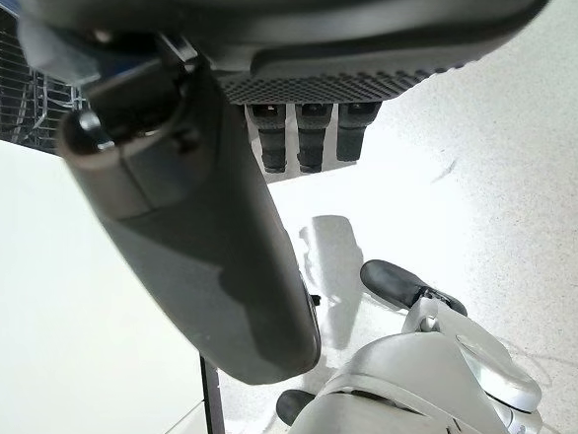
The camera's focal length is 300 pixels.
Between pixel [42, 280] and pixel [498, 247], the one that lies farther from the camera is pixel [498, 247].
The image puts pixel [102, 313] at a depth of 43.5 centimetres.
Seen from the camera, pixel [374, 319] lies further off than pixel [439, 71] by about 55.4 centimetres.
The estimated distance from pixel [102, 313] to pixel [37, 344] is 9.4 centimetres.
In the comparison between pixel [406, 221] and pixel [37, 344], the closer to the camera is pixel [37, 344].
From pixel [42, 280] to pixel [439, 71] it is 46.8 centimetres.
